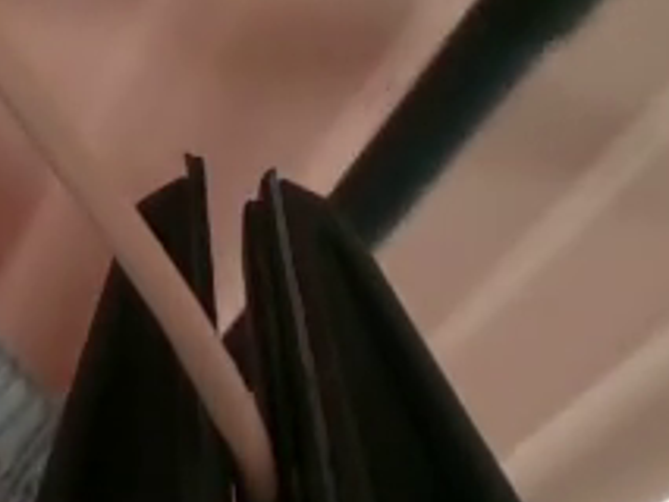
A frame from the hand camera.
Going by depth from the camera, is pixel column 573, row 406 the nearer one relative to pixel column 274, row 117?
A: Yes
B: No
B
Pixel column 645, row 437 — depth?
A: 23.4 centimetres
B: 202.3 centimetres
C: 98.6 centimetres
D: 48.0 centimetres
C
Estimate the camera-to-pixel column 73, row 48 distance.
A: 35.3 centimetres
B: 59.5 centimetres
B
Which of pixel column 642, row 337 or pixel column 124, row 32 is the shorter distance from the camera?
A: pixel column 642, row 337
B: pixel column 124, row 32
B
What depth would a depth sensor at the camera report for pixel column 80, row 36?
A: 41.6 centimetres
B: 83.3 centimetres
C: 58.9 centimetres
C
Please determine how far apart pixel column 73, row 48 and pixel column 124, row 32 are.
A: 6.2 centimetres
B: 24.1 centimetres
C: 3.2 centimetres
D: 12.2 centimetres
C
